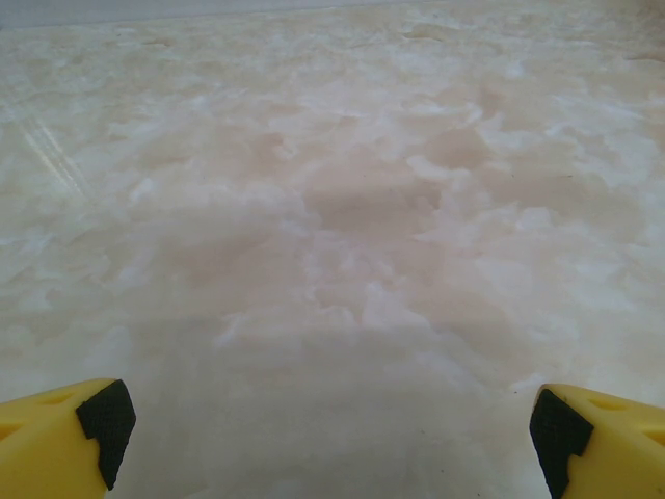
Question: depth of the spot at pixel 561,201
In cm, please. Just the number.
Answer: 20.7

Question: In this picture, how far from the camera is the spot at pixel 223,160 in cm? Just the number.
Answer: 23.7

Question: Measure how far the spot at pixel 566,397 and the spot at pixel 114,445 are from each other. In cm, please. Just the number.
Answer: 9.6

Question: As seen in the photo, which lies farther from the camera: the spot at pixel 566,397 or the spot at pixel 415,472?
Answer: spot at pixel 415,472

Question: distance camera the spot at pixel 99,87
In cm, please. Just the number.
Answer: 29.3

